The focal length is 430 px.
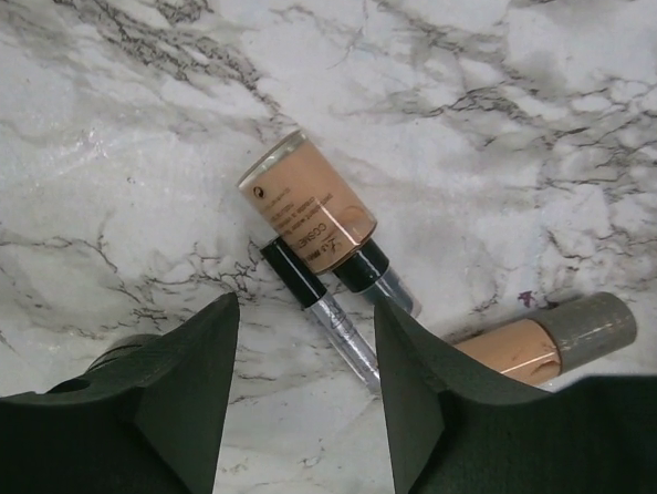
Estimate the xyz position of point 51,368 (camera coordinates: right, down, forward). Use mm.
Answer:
(-124, 54, 190)

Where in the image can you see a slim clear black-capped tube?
(300, 284)

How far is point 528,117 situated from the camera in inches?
8.88

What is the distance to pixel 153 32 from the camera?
7.42 inches

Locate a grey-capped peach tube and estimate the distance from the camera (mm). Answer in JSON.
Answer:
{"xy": [543, 339], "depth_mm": 206}

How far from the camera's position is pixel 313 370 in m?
0.214

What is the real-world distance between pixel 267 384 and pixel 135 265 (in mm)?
83

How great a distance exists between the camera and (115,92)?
0.615 feet

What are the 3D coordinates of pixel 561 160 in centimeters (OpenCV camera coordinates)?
(12.4, -4.6, 23.1)

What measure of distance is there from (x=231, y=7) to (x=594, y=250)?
0.738 feet

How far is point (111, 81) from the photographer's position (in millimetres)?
187

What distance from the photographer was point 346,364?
217 millimetres

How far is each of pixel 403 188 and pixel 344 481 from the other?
5.99 inches

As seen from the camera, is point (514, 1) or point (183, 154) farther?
point (514, 1)

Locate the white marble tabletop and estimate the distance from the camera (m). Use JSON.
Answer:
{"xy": [520, 112], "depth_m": 0.224}

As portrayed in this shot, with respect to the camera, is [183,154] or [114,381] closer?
[114,381]

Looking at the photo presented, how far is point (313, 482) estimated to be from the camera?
0.716ft

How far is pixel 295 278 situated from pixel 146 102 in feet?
0.334

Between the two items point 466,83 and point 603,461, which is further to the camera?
point 466,83

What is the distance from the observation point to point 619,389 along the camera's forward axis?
0.033 metres
